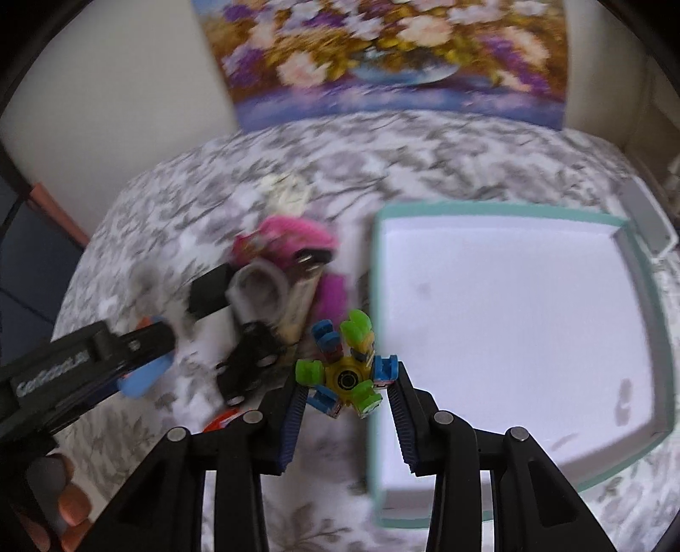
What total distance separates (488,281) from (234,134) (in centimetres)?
53.1

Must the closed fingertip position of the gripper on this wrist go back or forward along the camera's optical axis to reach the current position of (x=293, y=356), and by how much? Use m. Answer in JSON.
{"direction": "forward", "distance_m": 0.059}

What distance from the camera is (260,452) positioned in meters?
0.06

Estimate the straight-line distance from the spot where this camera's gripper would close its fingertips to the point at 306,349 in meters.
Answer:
0.08

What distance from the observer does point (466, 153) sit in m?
0.26

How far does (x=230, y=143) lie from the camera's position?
41.0 cm

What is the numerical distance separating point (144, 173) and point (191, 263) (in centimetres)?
54.1

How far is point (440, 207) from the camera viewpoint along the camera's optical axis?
0.20 m

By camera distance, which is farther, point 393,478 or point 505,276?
point 505,276

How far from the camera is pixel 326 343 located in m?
0.10

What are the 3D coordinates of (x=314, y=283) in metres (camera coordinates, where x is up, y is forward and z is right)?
(0.012, 0.204, -0.024)

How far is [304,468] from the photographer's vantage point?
6.37 inches

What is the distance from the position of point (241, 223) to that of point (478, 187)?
10.76 inches

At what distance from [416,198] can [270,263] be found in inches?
6.07

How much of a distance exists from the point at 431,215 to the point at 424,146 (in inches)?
5.70

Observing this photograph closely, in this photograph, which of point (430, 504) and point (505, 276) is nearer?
point (430, 504)

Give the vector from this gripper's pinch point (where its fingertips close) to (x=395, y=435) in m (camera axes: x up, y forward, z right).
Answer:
(-0.057, 0.031, 0.033)

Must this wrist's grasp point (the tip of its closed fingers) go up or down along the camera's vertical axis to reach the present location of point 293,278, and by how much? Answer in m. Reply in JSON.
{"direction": "up", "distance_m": 0.053}

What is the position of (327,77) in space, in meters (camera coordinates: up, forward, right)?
(0.357, 0.308, -0.028)

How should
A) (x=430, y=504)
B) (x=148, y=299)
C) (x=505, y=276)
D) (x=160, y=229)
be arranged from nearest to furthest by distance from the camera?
(x=430, y=504) < (x=505, y=276) < (x=148, y=299) < (x=160, y=229)

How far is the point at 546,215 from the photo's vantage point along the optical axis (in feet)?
0.59

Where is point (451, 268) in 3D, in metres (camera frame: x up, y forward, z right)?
(0.025, 0.202, 0.088)

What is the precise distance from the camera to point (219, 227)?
0.966 ft

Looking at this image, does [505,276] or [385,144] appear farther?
[385,144]

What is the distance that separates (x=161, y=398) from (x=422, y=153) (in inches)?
15.75

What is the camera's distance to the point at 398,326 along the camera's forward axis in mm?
192

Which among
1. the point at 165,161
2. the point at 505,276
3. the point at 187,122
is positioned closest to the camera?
the point at 505,276
